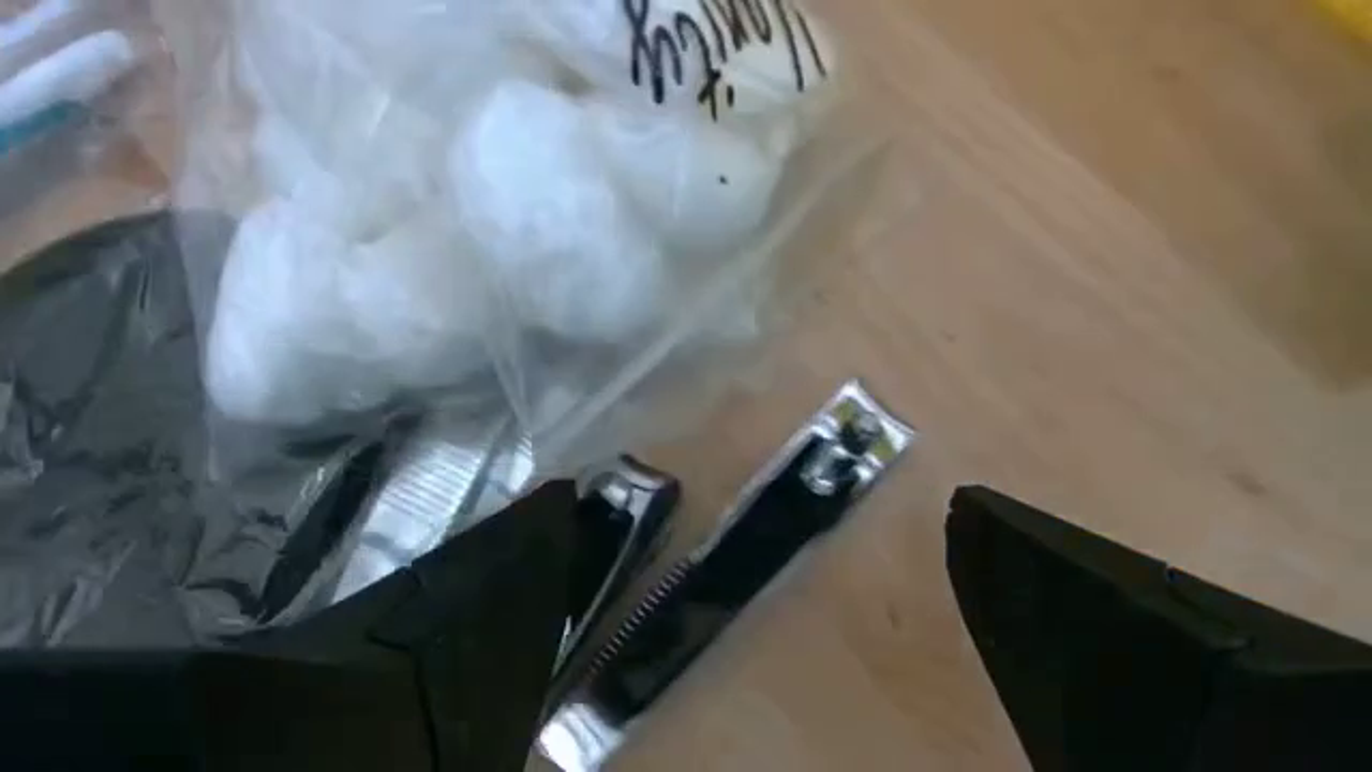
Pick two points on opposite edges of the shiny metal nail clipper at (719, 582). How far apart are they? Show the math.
Physical span ~ 1.2 cm
Opposite edges: (691, 555), (743, 606)
Apparent span = sqrt((743 - 691)**2 + (606 - 555)**2) = 73 px
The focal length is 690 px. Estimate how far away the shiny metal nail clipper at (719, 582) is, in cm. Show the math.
Distance = focal length * physical span / apparent span = 690 * 1.2 / 73 = 11.3 cm
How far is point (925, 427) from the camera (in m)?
0.12
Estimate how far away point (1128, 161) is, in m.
0.13
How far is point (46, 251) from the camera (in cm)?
12.4
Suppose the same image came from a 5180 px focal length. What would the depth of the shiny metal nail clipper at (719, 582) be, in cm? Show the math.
Distance = focal length * physical span / apparent span = 5180 * 1.2 / 73 = 85.2 cm
